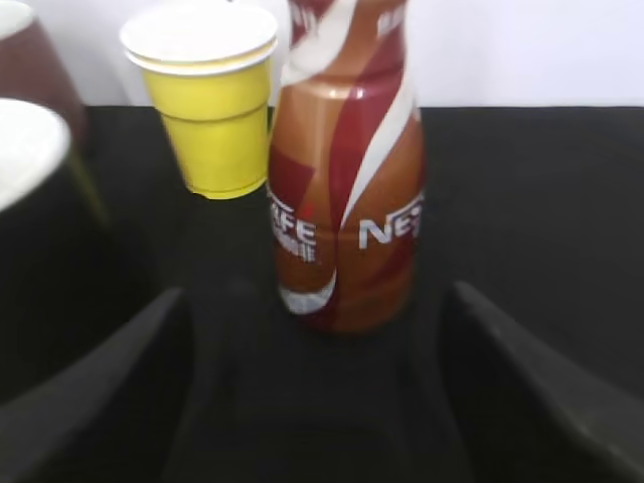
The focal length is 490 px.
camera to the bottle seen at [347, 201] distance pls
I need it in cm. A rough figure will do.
16 cm or so.
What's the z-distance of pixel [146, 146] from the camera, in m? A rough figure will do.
0.38 m.
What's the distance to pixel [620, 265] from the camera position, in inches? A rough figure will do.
Looks like 10 in.
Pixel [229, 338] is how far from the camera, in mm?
Estimated at 243 mm.
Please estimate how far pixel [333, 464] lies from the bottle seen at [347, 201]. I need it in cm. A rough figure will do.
Somewhere around 11 cm.
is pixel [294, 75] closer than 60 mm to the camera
No
